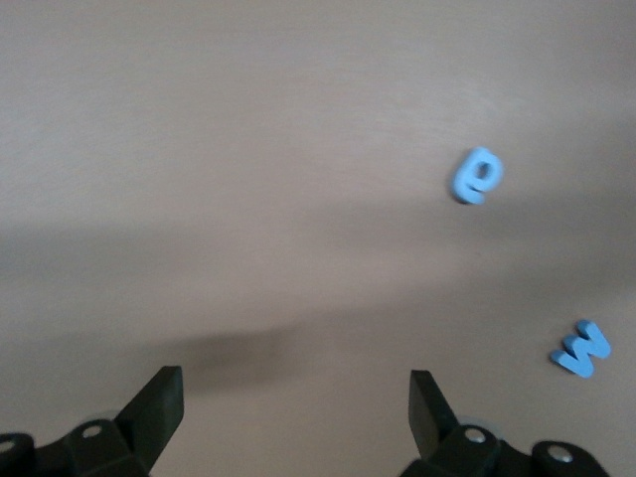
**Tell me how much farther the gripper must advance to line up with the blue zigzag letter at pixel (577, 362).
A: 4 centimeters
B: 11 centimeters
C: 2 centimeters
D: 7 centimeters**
B

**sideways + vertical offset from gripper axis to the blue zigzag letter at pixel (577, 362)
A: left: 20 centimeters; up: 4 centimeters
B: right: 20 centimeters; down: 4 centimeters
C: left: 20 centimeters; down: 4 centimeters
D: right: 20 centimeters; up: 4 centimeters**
B

